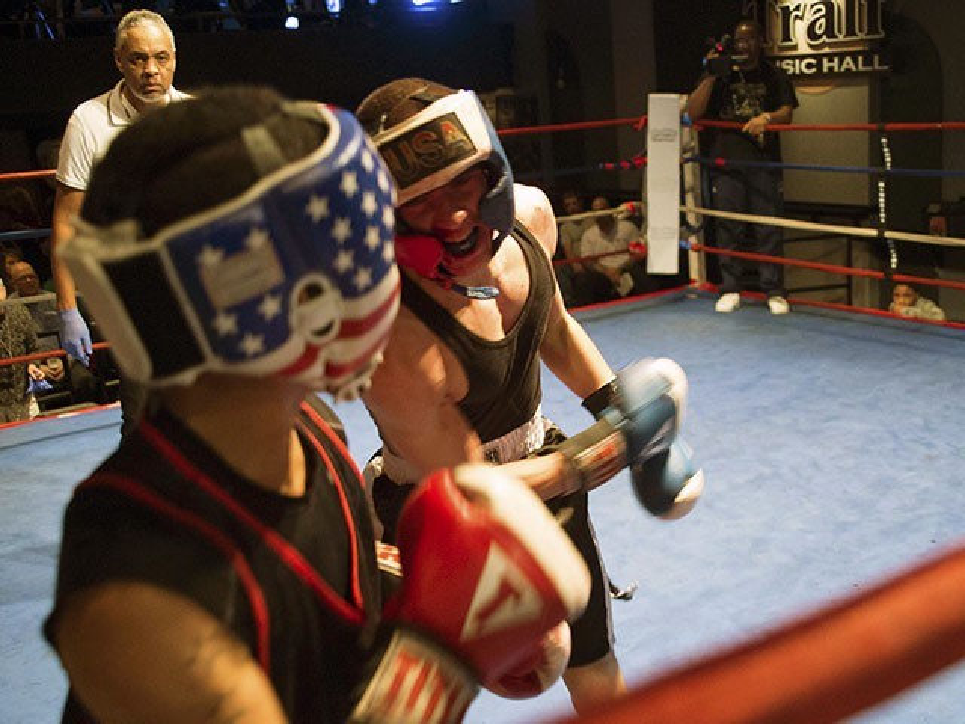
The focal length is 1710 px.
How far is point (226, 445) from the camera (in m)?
1.846
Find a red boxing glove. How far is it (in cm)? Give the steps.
Location: (486, 569)
Endpoints: (438, 472), (529, 659)
Size in pixels = sqrt((529 - 438)^2 + (659 - 472)^2) = 208 px
Actual size: about 23.5 cm
Depth = focal length * actual size / size in pixels = 1710 * 23.5 / 208 = 193.2 cm
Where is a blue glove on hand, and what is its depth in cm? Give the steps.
Location: (76, 335)
Endpoints: (67, 309), (85, 364)
Size in pixels = sqrt((85 - 67)^2 + (364 - 309)^2) = 58 px
Actual size: about 14.5 cm
Depth = focal length * actual size / size in pixels = 1710 * 14.5 / 58 = 427.5 cm
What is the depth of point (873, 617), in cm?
154.7
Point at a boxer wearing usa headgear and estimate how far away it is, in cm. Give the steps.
Location: (505, 350)
Endpoints: (392, 83), (623, 690)
Size in pixels = sqrt((623 - 392)^2 + (690 - 83)^2) = 649 px
Actual size: about 102.0 cm
Depth = focal length * actual size / size in pixels = 1710 * 102.0 / 649 = 268.8 cm
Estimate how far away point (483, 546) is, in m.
1.931
